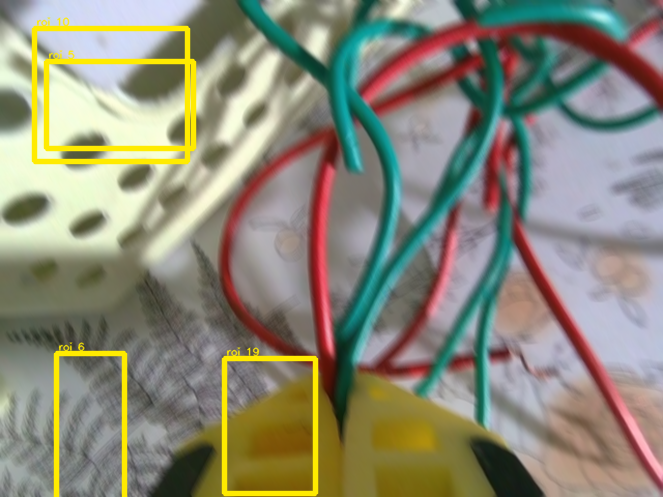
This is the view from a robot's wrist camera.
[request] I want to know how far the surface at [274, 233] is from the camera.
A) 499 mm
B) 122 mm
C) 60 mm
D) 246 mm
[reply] B
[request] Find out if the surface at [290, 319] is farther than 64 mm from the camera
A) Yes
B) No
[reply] A
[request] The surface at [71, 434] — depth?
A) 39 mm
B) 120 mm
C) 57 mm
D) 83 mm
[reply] B
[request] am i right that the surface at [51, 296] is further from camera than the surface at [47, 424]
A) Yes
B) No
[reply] B
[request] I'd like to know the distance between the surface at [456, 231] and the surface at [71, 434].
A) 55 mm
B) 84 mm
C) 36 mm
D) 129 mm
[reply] D
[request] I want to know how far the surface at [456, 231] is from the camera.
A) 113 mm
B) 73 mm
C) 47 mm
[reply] A
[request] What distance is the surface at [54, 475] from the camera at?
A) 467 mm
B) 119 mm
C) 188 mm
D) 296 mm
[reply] B
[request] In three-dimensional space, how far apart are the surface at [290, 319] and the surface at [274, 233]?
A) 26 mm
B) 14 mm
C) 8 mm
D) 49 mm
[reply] A
